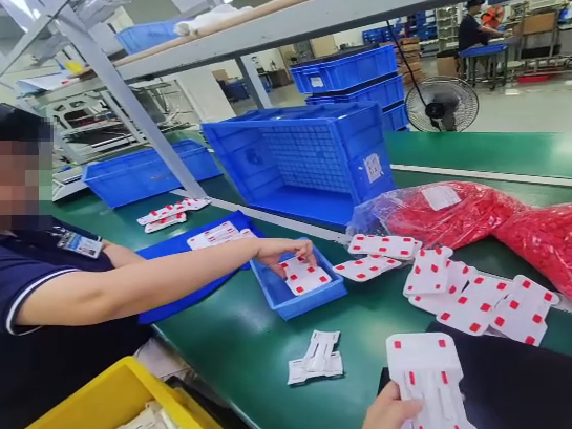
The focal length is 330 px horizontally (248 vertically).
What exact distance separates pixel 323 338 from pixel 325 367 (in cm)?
5.2

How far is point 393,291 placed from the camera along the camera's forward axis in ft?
1.821

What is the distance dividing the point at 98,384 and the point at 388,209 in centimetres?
65.8

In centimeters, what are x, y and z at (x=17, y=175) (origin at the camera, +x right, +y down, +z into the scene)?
(-48.0, -9.4, 68.6)

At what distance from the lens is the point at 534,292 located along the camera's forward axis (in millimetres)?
435

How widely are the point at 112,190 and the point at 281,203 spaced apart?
29.35 inches

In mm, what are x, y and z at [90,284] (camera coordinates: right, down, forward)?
(-254, 124, 484)

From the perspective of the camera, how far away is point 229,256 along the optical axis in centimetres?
56.0

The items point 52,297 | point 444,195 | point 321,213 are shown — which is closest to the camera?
point 52,297

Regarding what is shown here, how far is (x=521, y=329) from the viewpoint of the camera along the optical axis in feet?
1.316

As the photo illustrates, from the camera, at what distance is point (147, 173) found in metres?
1.355

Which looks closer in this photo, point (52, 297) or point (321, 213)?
point (52, 297)

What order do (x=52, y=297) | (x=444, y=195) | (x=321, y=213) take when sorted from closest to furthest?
(x=52, y=297)
(x=444, y=195)
(x=321, y=213)

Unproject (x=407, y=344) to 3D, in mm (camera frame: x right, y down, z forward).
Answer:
(132, 187, 340)

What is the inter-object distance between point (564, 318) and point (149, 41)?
1093 millimetres

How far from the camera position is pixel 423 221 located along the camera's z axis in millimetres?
637

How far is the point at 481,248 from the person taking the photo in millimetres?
614

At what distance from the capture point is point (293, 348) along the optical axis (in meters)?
0.535

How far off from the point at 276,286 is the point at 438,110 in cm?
127.6

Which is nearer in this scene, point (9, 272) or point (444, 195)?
point (9, 272)

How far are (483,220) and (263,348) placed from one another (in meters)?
0.509

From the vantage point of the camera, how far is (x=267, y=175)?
1.086m
